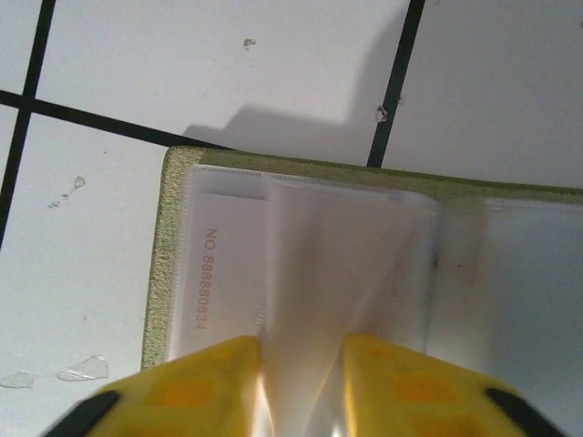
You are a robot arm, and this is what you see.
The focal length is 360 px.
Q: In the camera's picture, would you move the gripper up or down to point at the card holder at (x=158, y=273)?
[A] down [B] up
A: B
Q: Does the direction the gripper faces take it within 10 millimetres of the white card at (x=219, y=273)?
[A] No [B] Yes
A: A
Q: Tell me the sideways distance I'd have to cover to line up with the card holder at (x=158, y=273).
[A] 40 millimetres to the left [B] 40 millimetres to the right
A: A
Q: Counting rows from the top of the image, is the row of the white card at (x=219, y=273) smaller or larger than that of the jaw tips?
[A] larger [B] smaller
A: B
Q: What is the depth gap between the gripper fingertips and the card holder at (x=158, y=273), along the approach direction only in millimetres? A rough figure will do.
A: 17 millimetres
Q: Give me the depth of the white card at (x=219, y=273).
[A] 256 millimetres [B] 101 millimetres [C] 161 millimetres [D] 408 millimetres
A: B
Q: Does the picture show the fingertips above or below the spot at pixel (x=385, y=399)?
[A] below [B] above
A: B
